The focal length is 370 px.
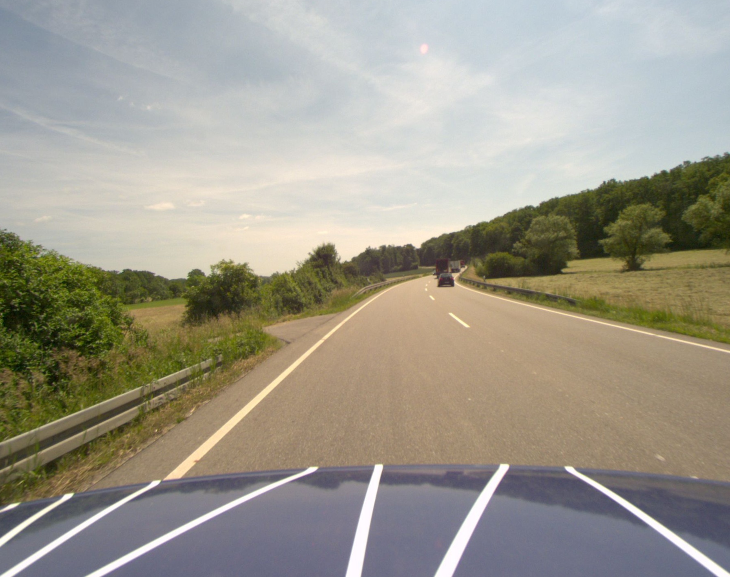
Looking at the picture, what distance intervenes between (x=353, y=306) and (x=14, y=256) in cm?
1375

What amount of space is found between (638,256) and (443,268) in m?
36.9

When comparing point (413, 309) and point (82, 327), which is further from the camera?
point (413, 309)

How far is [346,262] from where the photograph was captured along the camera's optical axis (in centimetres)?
4293

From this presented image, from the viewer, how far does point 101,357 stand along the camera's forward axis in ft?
27.0

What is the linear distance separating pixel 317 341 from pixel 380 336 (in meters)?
1.66

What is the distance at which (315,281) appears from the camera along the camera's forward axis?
31662 mm

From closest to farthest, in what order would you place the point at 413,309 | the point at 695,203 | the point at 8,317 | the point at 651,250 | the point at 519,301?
the point at 8,317 → the point at 413,309 → the point at 519,301 → the point at 695,203 → the point at 651,250

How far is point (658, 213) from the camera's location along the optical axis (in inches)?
2568

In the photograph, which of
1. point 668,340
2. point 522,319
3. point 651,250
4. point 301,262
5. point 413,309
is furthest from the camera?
point 651,250

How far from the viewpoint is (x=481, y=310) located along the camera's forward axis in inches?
627

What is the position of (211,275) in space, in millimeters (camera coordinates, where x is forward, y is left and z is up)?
(19381, 7797, 666)

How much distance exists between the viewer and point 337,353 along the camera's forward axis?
26.9 feet

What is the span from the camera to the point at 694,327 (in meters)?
8.62

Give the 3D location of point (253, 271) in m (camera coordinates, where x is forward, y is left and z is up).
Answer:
(20.60, 6.04, 0.95)

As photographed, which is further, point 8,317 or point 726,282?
point 726,282

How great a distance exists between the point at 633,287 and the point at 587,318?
30.8 meters

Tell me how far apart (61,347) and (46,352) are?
0.26m

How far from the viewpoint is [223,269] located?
747 inches

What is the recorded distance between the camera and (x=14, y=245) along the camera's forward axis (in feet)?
24.9

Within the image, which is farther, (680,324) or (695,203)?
(695,203)

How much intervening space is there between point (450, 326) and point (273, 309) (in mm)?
13406

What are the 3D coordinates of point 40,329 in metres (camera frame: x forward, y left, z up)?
(7.32, 6.14, -0.77)
